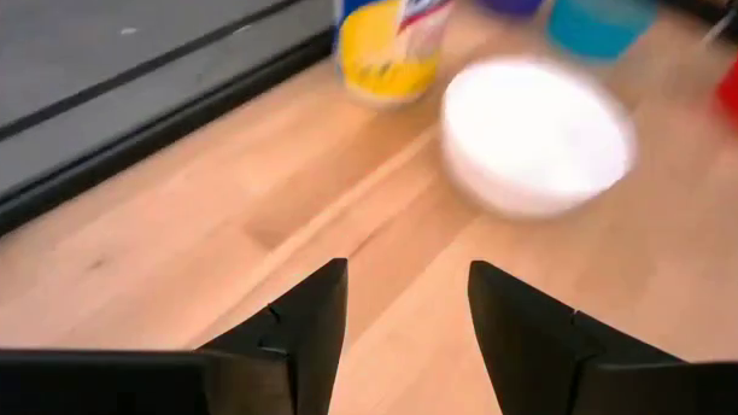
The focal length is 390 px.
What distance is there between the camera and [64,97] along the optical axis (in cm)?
35.6

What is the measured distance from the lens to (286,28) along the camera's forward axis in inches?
16.88

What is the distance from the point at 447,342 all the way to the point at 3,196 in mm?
331

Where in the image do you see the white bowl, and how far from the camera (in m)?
(536,135), 0.352 m

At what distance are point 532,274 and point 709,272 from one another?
6.23 inches

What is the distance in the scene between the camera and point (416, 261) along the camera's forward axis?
29.9 cm

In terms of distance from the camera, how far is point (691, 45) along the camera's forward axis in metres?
0.520

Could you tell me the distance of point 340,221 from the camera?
0.311m

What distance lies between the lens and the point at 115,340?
0.808ft

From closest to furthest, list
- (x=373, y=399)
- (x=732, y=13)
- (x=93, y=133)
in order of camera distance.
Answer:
(x=373, y=399) → (x=93, y=133) → (x=732, y=13)

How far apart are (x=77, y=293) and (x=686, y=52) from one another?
0.714 metres

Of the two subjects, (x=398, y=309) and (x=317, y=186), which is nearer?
(x=398, y=309)

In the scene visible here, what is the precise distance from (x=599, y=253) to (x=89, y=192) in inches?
16.22

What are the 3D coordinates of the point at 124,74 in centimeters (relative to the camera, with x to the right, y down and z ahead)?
(-24.7, -13.5, 39.3)

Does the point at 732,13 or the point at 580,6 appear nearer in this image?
the point at 580,6

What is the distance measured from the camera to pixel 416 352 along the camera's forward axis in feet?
0.859

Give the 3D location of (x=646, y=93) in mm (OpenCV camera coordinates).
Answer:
(324, -133, 449)

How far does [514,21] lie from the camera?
1.659ft
